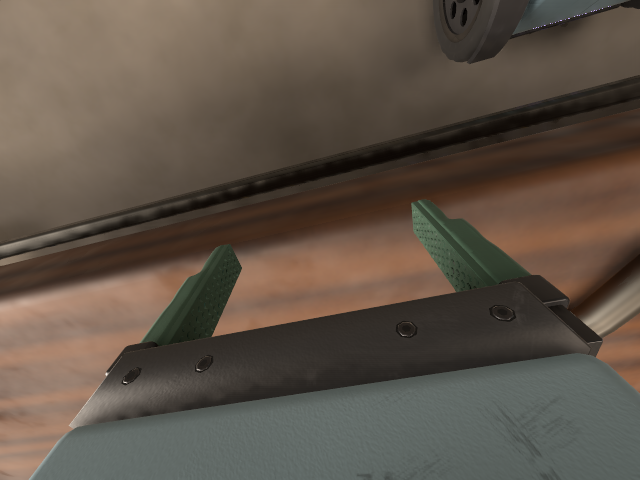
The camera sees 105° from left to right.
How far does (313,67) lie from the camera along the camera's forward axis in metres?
0.817

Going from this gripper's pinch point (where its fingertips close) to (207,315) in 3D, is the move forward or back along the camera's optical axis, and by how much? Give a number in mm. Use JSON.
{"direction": "back", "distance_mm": 36}

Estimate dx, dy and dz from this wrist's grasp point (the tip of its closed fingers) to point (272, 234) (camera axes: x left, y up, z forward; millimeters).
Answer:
(33, 2, 16)

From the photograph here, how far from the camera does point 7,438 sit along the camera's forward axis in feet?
0.972

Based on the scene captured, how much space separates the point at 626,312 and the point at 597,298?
0.015m

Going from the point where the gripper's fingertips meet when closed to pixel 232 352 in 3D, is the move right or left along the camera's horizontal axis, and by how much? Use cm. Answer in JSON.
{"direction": "left", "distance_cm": 2.3}

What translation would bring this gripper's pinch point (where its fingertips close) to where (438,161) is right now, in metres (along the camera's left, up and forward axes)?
(-0.099, 0.064, 0.054)

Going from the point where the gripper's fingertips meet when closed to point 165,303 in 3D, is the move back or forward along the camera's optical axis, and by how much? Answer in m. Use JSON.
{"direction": "forward", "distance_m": 0.038}

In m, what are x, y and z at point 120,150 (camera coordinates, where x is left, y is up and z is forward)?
(0.759, 0.341, 0.942)

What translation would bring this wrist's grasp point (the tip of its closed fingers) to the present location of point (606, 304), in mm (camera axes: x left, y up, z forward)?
(-201, -47, 22)

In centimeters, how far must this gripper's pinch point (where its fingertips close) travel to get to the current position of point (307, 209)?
4.2

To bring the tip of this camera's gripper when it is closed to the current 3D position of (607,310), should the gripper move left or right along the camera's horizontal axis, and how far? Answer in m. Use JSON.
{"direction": "right", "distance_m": 0.201}

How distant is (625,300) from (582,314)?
25 millimetres

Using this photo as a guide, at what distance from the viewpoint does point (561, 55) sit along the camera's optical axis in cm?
80.6

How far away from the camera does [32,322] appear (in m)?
0.200

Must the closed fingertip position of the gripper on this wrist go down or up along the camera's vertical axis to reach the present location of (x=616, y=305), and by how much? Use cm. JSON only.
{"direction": "down", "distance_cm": 4.7}

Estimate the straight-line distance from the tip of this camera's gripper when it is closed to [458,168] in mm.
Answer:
118

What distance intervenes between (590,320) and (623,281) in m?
0.034

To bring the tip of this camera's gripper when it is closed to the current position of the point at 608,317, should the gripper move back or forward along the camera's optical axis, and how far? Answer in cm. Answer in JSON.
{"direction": "forward", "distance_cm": 2.1}

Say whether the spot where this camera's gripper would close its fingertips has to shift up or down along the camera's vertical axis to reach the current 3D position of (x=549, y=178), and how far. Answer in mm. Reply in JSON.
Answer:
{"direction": "up", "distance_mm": 35}
